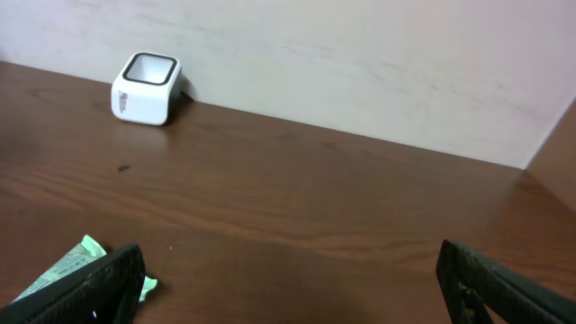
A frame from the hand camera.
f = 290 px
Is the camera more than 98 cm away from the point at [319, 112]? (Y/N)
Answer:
N
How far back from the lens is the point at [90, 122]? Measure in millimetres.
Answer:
454 mm
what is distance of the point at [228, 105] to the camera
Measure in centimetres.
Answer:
61.1 cm
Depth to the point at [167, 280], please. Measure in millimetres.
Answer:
258 mm
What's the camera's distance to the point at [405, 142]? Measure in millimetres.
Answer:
631 mm
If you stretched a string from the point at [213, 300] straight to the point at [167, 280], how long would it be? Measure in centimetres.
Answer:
4.5 cm
